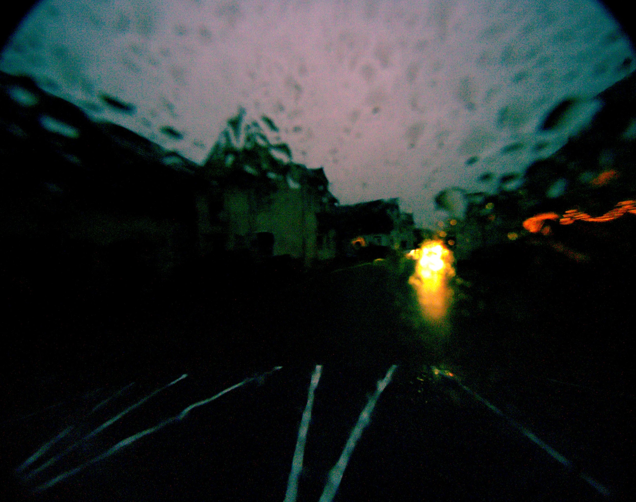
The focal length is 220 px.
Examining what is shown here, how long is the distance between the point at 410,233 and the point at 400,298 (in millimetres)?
56427

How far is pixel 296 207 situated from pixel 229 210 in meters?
5.08

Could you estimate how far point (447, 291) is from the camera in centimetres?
929

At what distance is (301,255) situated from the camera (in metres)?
14.7

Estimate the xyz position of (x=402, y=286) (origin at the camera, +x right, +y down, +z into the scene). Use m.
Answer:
(3.78, 1.53, 10.18)

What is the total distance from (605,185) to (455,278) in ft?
21.6

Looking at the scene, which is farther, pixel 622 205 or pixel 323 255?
pixel 323 255

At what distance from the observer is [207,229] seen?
16.5 metres

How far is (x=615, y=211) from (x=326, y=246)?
52.9ft

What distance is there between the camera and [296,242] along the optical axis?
14.7 meters

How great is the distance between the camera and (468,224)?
16596mm

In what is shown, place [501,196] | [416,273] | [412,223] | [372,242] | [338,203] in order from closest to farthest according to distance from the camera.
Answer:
[416,273], [501,196], [338,203], [372,242], [412,223]

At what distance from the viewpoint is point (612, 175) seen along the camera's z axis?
8.68 meters

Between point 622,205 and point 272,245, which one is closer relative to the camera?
point 622,205

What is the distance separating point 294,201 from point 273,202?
1.47m

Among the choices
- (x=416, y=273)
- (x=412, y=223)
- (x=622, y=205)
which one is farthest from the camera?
(x=412, y=223)

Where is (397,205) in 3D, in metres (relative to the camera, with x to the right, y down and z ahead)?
(13.84, -8.46, 39.26)

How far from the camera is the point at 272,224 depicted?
49.5ft

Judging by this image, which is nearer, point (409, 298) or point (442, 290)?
point (409, 298)

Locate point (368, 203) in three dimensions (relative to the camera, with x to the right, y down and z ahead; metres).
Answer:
(9.43, -9.64, 43.08)

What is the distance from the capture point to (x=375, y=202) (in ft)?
138

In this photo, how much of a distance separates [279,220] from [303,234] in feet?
6.04

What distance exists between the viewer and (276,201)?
48.8 ft
